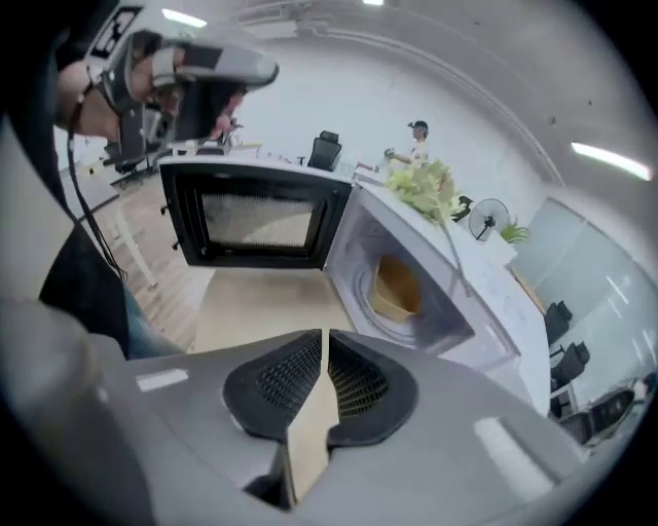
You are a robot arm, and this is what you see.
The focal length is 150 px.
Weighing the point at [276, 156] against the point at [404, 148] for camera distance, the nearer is the point at [404, 148].
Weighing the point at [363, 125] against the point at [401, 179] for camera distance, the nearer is the point at [401, 179].
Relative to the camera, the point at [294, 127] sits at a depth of 2.51 m.
